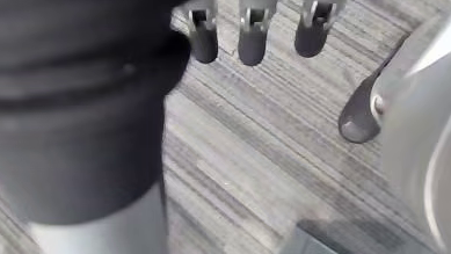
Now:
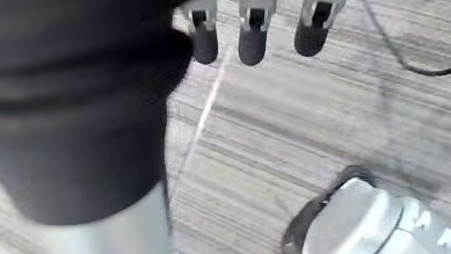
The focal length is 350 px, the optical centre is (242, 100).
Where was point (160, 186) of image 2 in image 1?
on the gripper
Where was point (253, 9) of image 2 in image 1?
on the gripper
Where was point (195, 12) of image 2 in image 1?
on the gripper
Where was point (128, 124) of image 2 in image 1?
on the gripper
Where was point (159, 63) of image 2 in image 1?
on the gripper
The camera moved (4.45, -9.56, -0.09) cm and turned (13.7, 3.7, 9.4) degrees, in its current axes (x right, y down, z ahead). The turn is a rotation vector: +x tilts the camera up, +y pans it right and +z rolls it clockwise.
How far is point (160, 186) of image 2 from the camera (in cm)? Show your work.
Match in image 1: it moves with the camera, so can't triangulate
Estimated depth ≈ 6.8 cm
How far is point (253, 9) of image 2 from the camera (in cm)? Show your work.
Match in image 1: it moves with the camera, so can't triangulate
Estimated depth ≈ 16.3 cm
